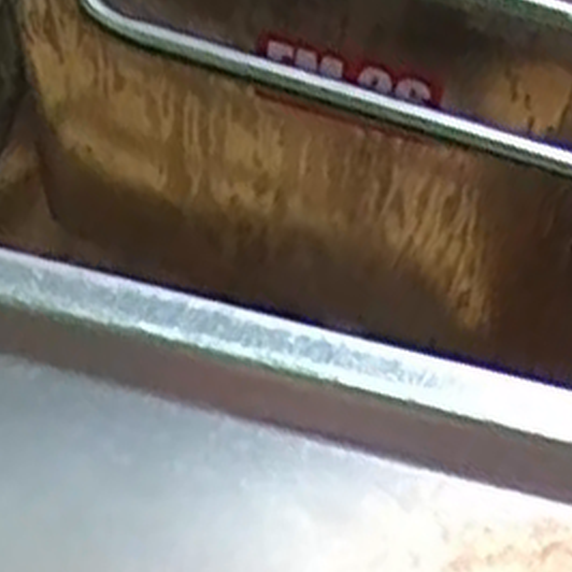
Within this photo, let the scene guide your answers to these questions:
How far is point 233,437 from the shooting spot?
57.5cm

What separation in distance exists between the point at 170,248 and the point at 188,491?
698 millimetres

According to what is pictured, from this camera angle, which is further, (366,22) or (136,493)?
(366,22)

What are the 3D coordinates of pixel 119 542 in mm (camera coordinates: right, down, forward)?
(-69, 107, 547)

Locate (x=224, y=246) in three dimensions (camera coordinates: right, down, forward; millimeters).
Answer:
(-56, -36, 1206)

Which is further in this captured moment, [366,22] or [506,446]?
[366,22]

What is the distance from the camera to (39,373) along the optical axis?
588mm

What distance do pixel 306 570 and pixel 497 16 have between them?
442mm

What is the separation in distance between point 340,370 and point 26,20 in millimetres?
564

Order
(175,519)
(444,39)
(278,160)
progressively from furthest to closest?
(278,160)
(444,39)
(175,519)

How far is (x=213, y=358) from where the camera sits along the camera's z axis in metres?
0.57

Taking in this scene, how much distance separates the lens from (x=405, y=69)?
3.067 feet

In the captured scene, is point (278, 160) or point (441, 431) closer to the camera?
point (441, 431)

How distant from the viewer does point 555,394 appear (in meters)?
0.56

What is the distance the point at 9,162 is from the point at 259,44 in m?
0.62

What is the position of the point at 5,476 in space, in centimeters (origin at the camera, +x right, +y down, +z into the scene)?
(-11.9, 8.1, 56.1)

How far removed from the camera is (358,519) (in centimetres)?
56.0

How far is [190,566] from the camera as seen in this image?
0.55m

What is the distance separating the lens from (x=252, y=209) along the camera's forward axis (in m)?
1.16

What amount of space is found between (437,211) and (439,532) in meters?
0.52

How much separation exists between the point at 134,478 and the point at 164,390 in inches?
1.71

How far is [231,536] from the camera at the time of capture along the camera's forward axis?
1.815 ft

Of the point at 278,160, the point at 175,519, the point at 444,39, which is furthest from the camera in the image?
the point at 278,160
